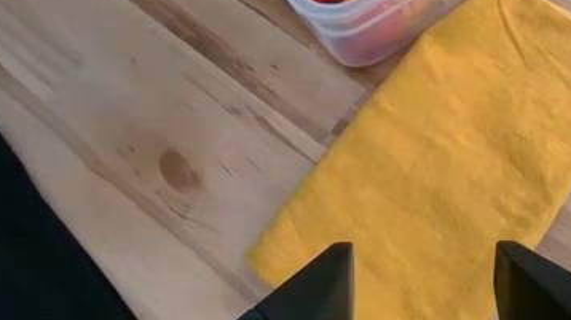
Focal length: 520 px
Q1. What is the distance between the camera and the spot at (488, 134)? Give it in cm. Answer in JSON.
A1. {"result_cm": 27}

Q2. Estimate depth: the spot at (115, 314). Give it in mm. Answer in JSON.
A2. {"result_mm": 300}

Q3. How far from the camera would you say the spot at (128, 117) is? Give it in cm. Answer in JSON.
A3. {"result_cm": 35}

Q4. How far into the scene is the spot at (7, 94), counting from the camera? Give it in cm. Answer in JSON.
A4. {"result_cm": 38}

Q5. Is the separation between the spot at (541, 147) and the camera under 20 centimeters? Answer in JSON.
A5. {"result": false}

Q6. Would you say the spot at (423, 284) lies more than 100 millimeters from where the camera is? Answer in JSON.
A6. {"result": true}

